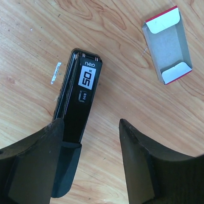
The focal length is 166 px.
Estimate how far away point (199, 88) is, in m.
0.220
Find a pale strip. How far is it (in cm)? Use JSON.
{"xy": [55, 72], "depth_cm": 18.1}
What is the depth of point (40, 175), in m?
0.090
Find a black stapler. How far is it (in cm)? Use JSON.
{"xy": [84, 92], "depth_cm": 16.1}
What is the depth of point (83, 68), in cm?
15.7
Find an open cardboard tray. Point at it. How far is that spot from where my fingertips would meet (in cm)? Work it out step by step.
Where the fingertips would meet: at (91, 122), depth ~ 14.9 cm
Open cardboard tray: at (167, 44), depth ~ 18.9 cm
Ahead = object depth - fingertip depth = 18.9 - 14.9 = 4.0 cm
Right of the fingertips ~ 8.6 cm
Down from the fingertips ~ -8.4 cm
Straight-line distance = sqrt(ahead**2 + right**2 + down**2) = sqrt(4.0**2 + 8.6**2 + (-8.4)**2) = 12.7 cm
